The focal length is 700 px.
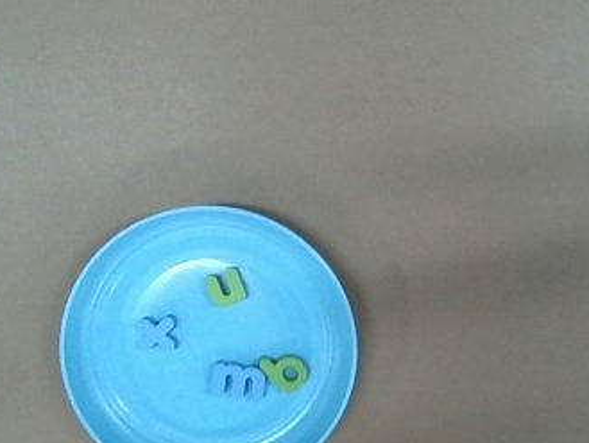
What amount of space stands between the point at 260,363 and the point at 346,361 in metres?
0.06

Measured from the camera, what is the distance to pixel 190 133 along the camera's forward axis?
47.9cm

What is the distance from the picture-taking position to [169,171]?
0.48 meters

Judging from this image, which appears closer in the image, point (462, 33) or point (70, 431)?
point (462, 33)

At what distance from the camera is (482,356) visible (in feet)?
1.62

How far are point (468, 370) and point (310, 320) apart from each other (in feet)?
0.40

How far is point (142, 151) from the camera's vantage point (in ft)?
1.58

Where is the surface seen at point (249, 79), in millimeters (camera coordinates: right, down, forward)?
(-30, -96, 475)

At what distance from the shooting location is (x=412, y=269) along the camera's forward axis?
48.8 centimetres

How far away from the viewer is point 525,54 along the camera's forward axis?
1.545 ft

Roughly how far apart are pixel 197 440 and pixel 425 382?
6.63 inches

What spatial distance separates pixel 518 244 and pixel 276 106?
0.641 ft

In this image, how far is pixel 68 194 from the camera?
48.5cm

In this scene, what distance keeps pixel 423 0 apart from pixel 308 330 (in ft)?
0.79

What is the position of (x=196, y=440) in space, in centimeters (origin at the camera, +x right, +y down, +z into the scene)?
(-7.0, 15.6, 49.6)

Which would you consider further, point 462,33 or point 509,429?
point 509,429

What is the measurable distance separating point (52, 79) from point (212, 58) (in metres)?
0.11

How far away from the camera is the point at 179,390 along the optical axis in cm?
49.5

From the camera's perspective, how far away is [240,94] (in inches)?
18.73

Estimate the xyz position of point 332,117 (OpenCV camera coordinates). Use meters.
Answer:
(0.026, -0.071, 0.477)
